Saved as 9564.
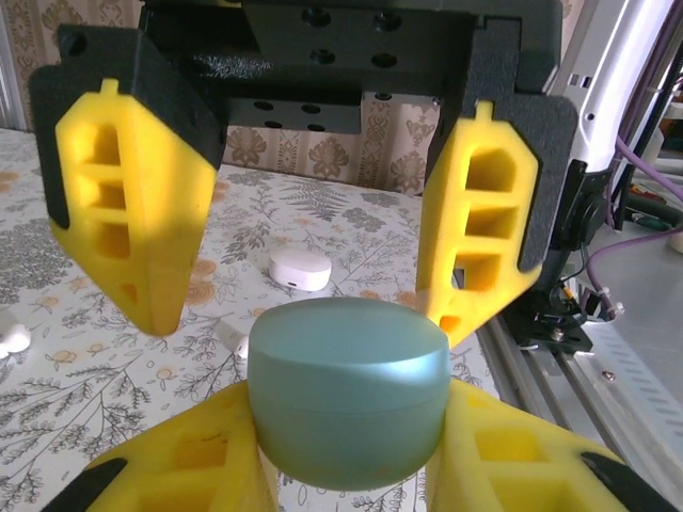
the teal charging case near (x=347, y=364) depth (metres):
0.064
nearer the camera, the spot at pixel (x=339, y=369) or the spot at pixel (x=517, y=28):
spot at pixel (x=339, y=369)
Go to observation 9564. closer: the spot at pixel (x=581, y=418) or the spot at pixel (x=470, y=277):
spot at pixel (x=470, y=277)
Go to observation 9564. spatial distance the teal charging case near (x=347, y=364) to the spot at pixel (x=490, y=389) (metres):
0.284
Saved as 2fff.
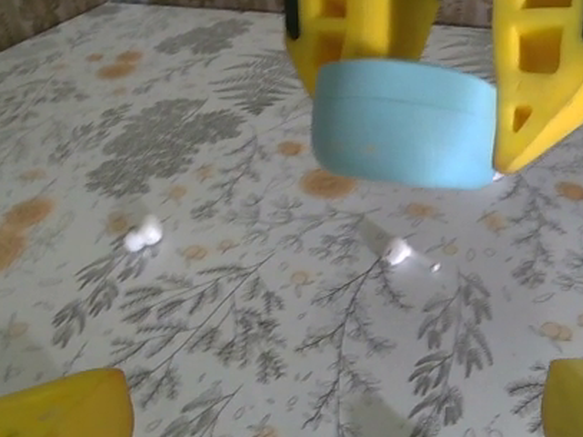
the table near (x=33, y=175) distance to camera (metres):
0.422
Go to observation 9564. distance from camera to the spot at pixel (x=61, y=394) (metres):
0.251
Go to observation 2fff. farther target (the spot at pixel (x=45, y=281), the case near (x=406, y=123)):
spot at pixel (x=45, y=281)
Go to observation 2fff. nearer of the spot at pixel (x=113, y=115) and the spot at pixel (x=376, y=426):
spot at pixel (x=376, y=426)
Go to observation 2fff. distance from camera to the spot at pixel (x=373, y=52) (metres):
0.146
